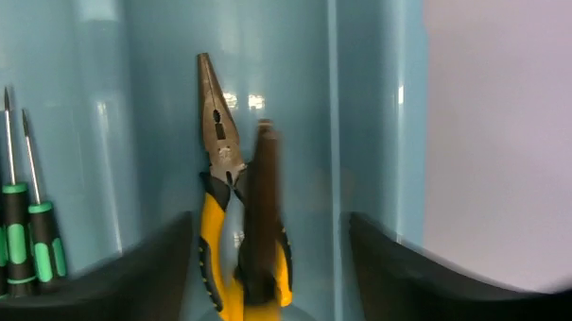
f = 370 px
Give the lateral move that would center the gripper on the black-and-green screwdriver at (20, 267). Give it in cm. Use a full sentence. I need to move sideways to line up with the black-and-green screwdriver at (20, 267), and the move is 12.7 cm left.
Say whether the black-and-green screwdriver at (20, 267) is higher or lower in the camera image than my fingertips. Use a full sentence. In the camera image, the black-and-green screwdriver at (20, 267) appears lower than the fingertips.
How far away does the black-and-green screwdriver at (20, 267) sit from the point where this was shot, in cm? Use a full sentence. From the lens, the black-and-green screwdriver at (20, 267) is about 18.8 cm away.
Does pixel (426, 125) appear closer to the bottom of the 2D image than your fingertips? No.
